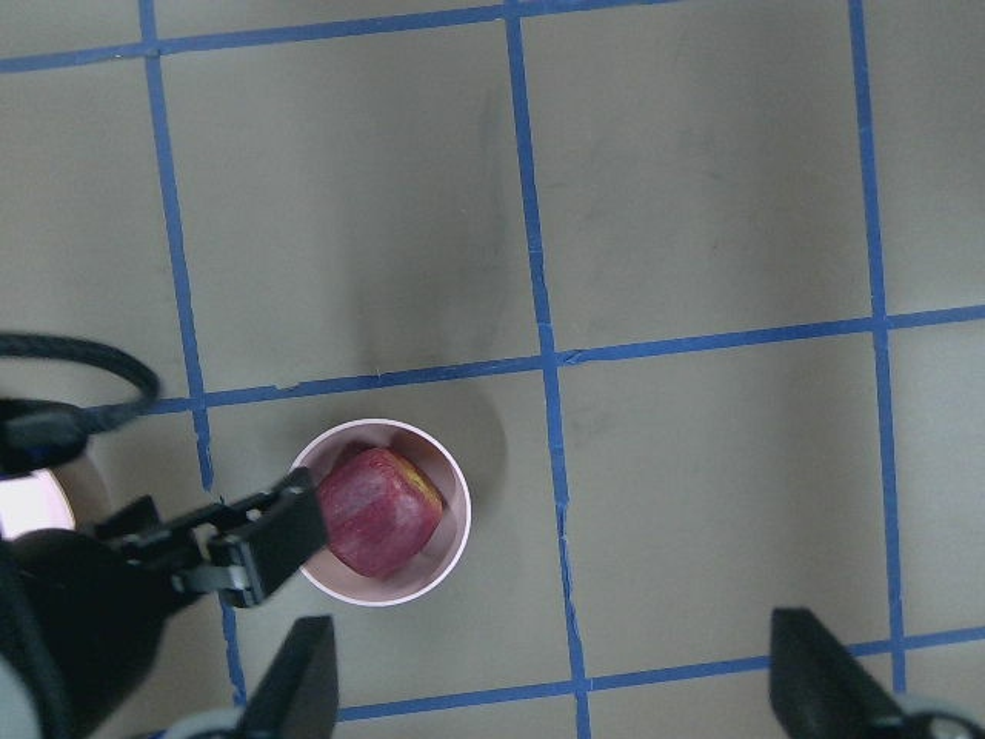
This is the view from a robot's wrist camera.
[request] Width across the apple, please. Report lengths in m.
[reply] 0.08
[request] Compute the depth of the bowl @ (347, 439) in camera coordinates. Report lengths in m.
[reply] 0.48
